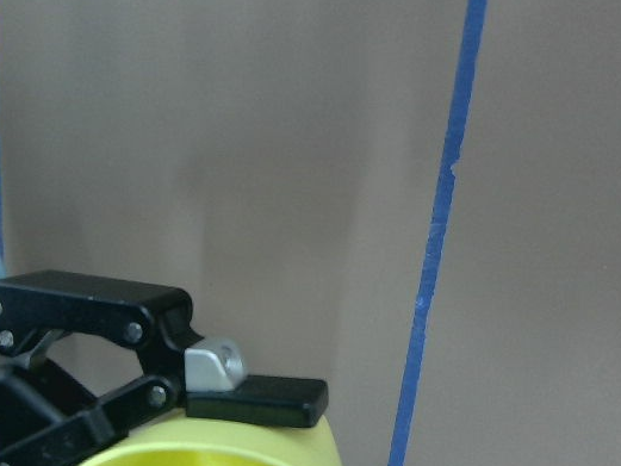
The spot at (x=104, y=298) appears at a camera distance of 0.165 metres.
Out of the spot at (x=97, y=98) and the spot at (x=177, y=442), the one further from the camera is the spot at (x=97, y=98).
In the real scene, the spot at (x=508, y=347) and the spot at (x=175, y=433) are separated by 0.226 metres, point to point.
Looking through the camera, the spot at (x=508, y=347) is about 0.315 metres away.
Measured from the camera, the spot at (x=483, y=316) is 0.319 metres away.
